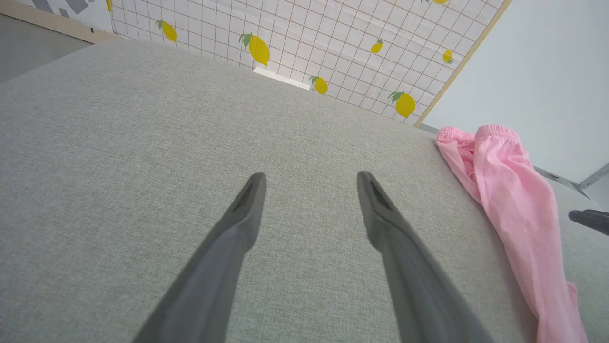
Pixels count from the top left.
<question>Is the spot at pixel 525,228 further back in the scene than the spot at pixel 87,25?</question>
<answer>no</answer>
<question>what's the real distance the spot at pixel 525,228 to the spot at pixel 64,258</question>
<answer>0.41 m</answer>
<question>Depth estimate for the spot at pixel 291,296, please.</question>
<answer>0.16 m</answer>
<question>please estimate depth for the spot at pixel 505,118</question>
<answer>1.03 m</answer>
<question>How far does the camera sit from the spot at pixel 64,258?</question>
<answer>0.14 m</answer>
